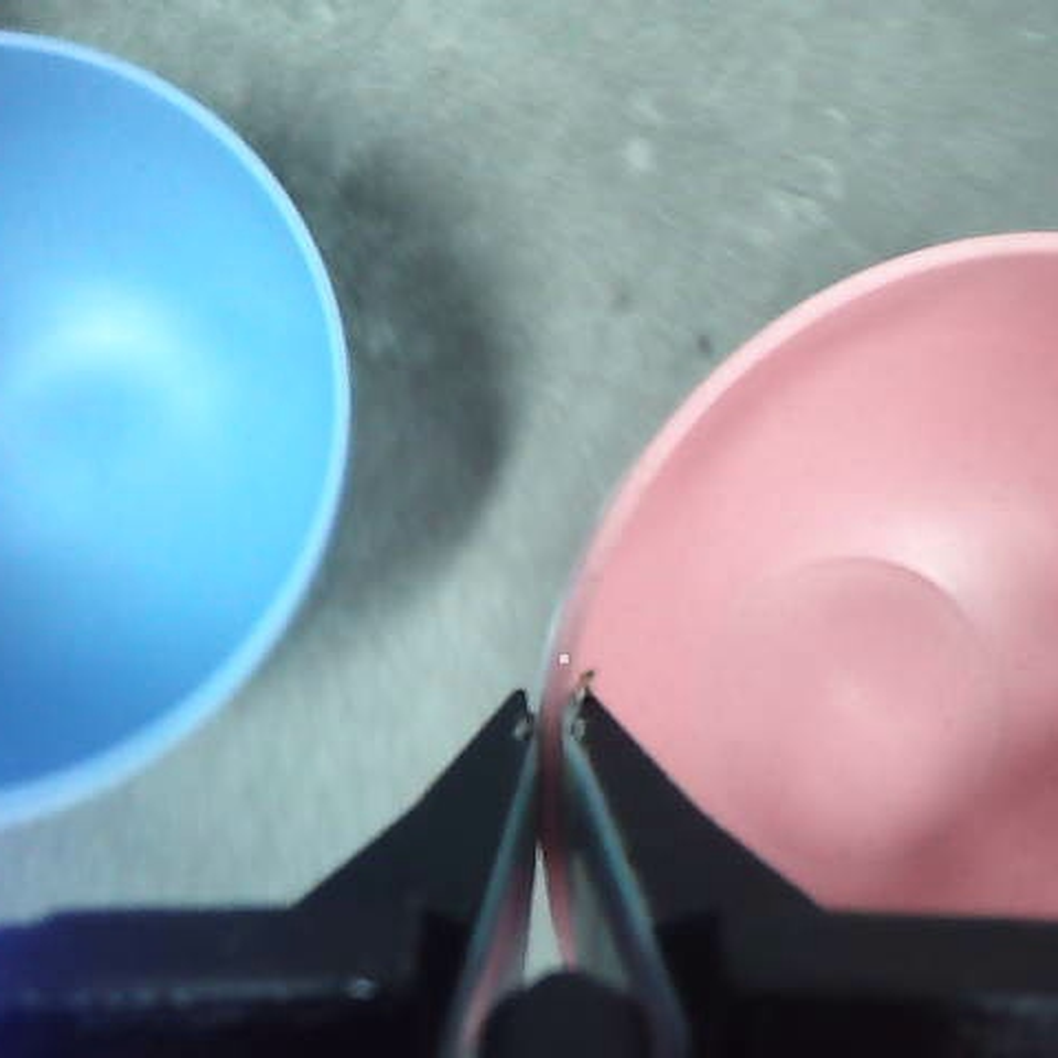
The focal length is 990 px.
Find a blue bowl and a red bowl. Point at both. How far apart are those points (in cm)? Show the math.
Blue bowl: at (58, 422), depth: about 24.5 cm
Red bowl: at (929, 618), depth: about 17.8 cm
Offset across the image: about 19.3 cm
Depth offset = 24.5 - 17.8 = 6.7 cm
Distance = sqrt(offset across the image^2 + depth offset^2) = sqrt(19.3^2 + 6.7^2) = 20.4 cm
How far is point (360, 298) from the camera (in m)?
0.263
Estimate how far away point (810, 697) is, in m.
0.175
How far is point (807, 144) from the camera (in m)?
0.274
